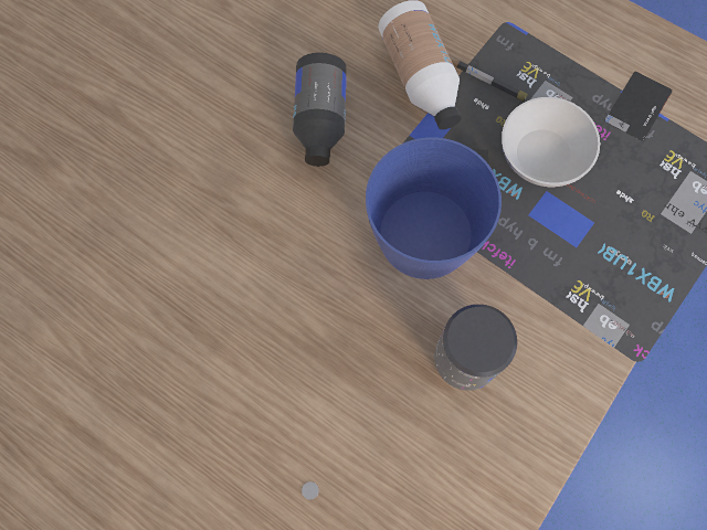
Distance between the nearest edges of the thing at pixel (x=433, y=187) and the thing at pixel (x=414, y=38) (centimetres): 6.6
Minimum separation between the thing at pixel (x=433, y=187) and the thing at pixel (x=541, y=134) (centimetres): 5.9
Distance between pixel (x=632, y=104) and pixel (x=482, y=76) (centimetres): 19.3
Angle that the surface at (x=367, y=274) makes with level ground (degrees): 0
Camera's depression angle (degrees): 73
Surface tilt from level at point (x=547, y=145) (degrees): 0
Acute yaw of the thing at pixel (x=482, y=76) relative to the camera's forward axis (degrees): 55
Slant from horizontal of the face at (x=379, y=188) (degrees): 82
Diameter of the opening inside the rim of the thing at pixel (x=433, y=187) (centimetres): 13.8
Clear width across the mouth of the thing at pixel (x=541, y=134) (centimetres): 11.1
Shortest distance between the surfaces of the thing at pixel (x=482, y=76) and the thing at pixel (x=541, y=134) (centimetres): 3.1
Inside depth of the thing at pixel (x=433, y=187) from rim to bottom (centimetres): 10.7
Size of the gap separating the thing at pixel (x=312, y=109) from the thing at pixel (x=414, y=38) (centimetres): 5.8
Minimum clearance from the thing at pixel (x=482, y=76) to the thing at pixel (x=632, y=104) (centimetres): 10.2
